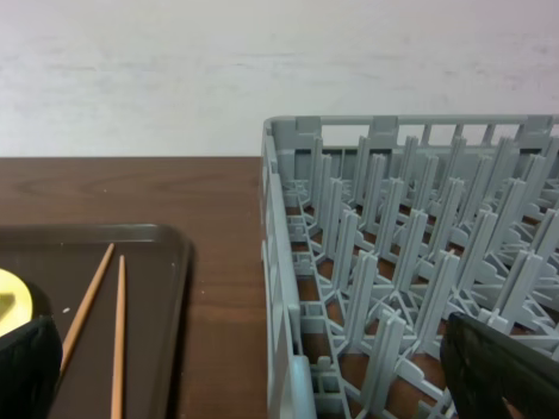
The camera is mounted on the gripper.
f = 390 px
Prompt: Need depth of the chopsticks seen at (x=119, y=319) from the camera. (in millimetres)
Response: ~305 millimetres

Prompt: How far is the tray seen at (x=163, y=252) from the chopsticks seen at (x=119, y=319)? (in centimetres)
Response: ~9.6 centimetres

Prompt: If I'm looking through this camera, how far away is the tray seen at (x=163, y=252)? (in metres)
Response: ~0.388 metres

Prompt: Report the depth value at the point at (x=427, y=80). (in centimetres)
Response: ~57.7 centimetres

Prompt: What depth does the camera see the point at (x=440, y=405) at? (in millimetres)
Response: ~254 millimetres

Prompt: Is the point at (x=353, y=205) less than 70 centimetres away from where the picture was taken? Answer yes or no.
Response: Yes

